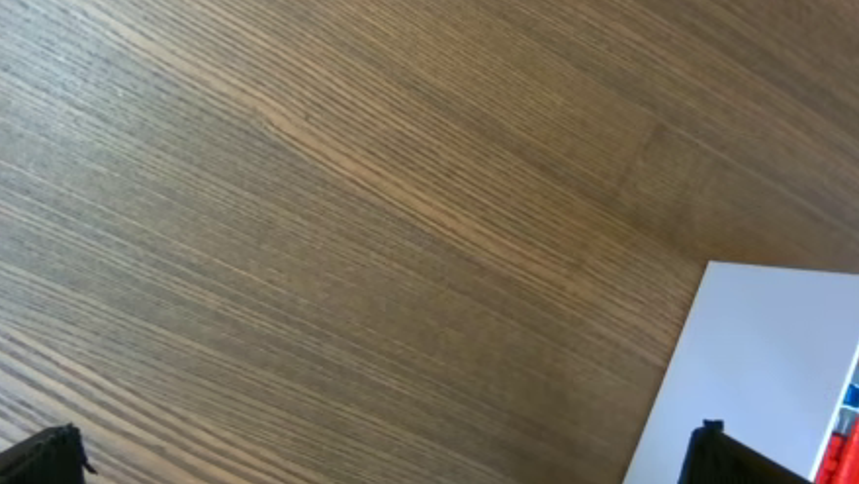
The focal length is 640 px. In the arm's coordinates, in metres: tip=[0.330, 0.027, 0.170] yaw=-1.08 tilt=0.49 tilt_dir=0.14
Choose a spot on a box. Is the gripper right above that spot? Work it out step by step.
Box: at (783, 322)
Going straight down, the gripper lands at: (307, 312)
Offset right in the image ≈ 0.187 m
Offset up in the image ≈ 0.000 m
Image right, in the arm's axes = (cos(yaw), sin(yaw)) = (cos(-1.08), sin(-1.08)) = (0.471, -0.882)
Image up, in the arm's axes = (-sin(yaw), cos(yaw)) = (0.882, 0.471)
Move = offset right * image right + offset up * image up = 0.187 * (0.471, -0.882) + 0.000 * (0.882, 0.471) = (0.088, -0.165) m
Goal = tip + move = (0.330, 0.027) + (0.088, -0.165) = (0.418, -0.138) m
Distance to move = sqrt(0.088^2 + (-0.165)^2) = 0.187 m
Lined up (within 0.02 m)? 0.187 >= 0.02, so no
